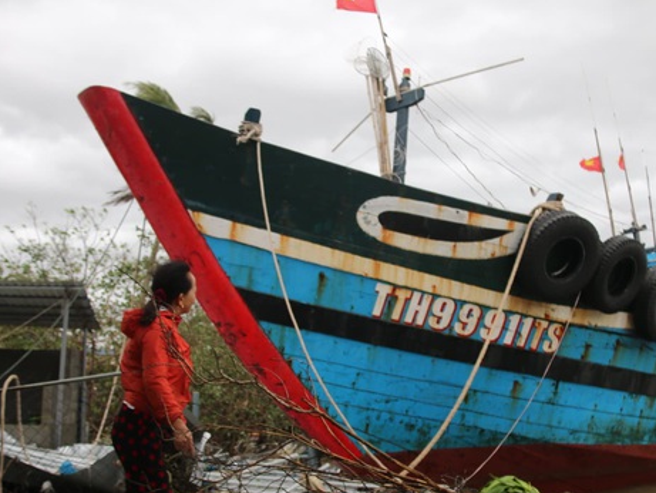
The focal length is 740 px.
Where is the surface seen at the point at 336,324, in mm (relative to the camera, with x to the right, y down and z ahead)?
(71, 626, 5950)

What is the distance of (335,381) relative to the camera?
590 cm

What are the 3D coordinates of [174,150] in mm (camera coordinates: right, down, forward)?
(-1144, -714, 5654)

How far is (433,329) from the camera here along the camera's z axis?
6266 mm

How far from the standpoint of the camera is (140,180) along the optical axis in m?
5.63

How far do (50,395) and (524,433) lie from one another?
446 cm

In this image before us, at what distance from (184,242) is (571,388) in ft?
12.8

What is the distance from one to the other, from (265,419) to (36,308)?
109 inches

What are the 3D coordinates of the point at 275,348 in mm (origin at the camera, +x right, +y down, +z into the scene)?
(-408, 794, 5765)

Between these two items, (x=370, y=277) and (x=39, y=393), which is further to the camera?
(x=39, y=393)

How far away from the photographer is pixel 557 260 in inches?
268

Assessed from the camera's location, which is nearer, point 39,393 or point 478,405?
point 478,405

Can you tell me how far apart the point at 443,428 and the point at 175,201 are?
8.78 ft

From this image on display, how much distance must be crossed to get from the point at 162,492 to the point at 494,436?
173 inches

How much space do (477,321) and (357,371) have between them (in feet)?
4.00

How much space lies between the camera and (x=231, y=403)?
388 inches

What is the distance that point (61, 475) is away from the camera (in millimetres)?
4247

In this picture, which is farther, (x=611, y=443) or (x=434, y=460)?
(x=611, y=443)

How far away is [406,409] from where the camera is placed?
6.14 metres

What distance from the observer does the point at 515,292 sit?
659 cm

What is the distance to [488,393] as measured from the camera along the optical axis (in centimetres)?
648
